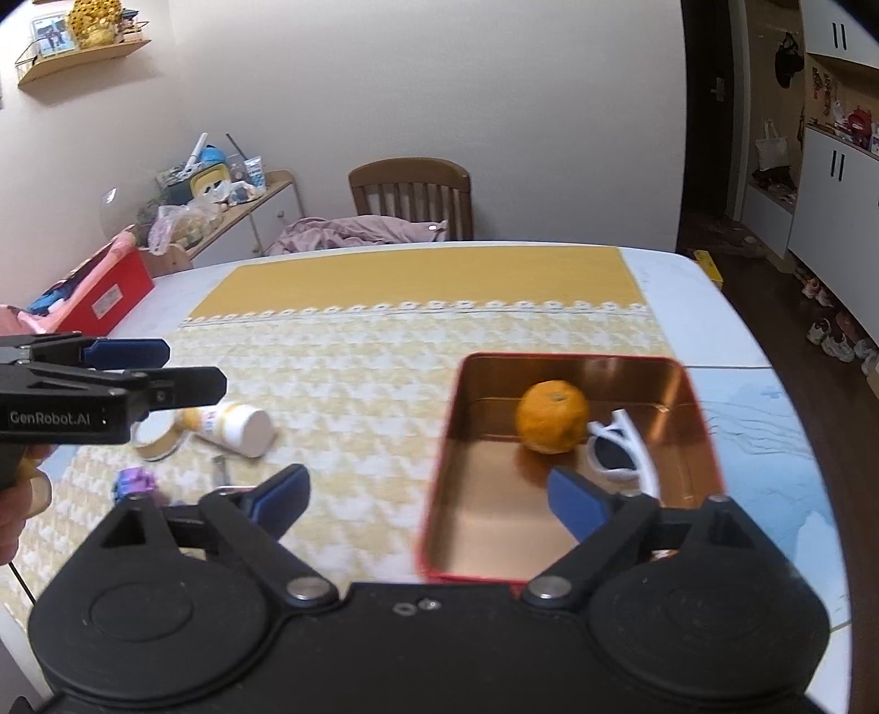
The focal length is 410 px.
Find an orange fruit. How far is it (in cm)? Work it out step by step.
Location: (554, 410)
Edges: (552, 380), (552, 453)
Apparent span = 453 − 380 = 73 px
Actual span ≈ 5.2 cm
Distance = focal length × actual span ÷ apparent span = 410 × 5.2 ÷ 73 = 29.2 cm
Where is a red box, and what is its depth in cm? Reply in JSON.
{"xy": [117, 291], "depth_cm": 65.4}
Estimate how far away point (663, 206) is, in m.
1.101
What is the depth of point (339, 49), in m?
0.922
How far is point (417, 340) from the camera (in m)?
0.450
